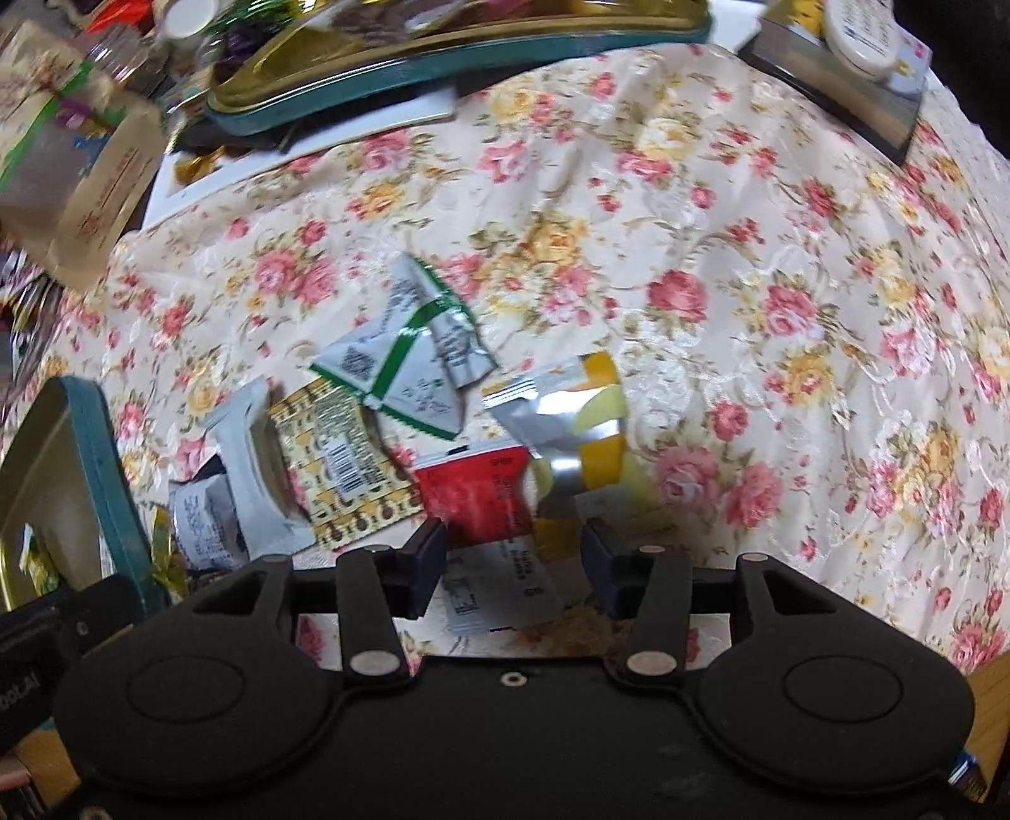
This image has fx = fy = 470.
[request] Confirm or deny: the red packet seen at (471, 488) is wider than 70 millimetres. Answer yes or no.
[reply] no
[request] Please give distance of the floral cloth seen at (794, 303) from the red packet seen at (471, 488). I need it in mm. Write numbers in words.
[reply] one hundred fifty-nine millimetres
